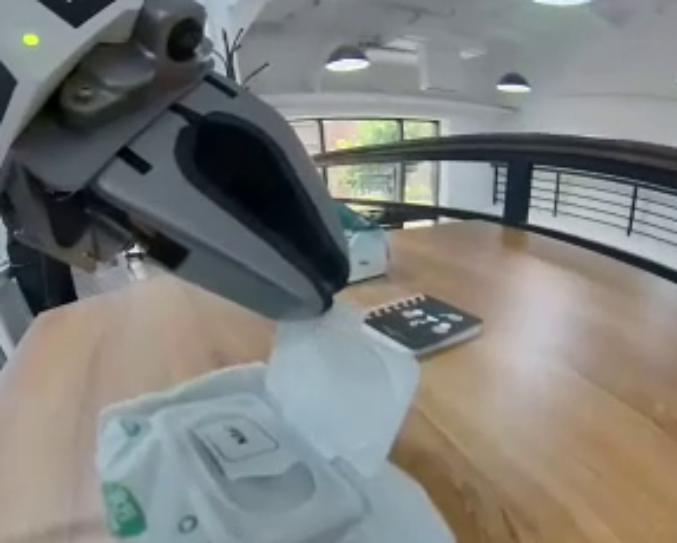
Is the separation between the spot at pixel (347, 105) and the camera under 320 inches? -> Yes
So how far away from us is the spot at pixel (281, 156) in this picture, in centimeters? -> 17
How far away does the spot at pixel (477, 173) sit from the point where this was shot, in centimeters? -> 749
